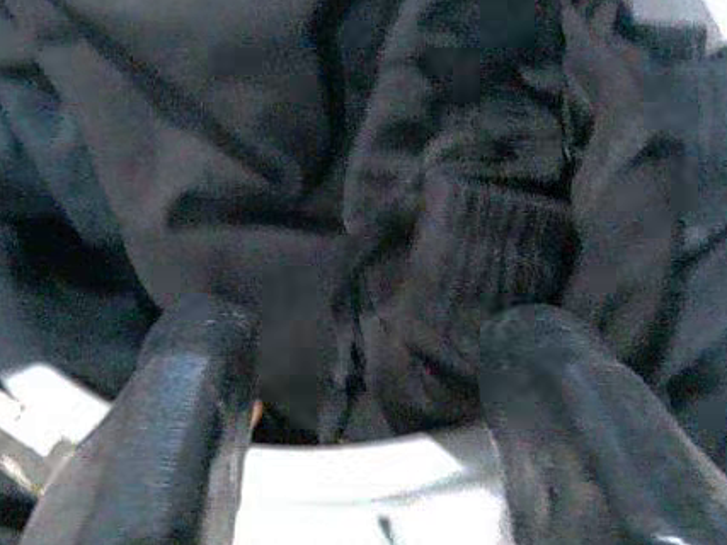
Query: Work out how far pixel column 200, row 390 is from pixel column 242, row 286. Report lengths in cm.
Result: Around 18.0 cm
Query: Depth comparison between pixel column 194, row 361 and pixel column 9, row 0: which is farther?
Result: Pixel column 9, row 0
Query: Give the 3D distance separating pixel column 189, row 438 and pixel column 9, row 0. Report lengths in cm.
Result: Around 22.0 cm
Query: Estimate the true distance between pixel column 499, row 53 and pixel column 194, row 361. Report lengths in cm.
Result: Around 19.3 cm
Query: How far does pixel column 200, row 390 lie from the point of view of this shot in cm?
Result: Around 7.0 cm
